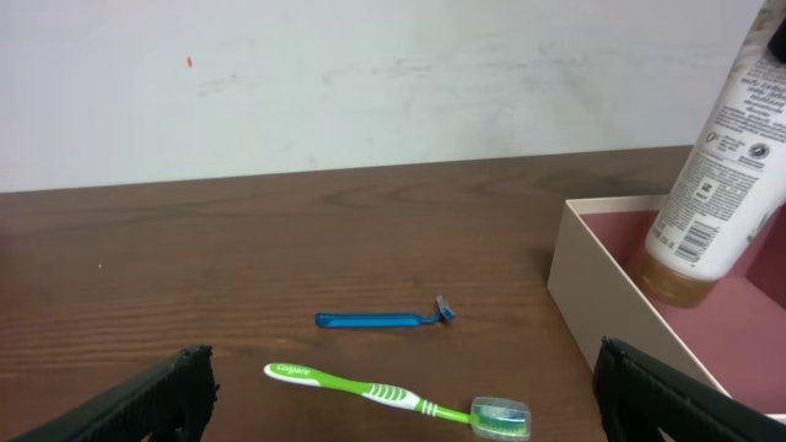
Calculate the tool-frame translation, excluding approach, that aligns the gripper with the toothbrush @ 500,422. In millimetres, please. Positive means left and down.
(-65, 147)
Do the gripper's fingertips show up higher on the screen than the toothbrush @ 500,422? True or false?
True
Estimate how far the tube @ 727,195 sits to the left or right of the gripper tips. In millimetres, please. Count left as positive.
-194
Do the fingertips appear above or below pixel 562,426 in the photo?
Above
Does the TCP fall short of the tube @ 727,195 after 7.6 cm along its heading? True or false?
True
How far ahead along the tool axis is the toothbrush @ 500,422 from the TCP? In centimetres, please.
9.5
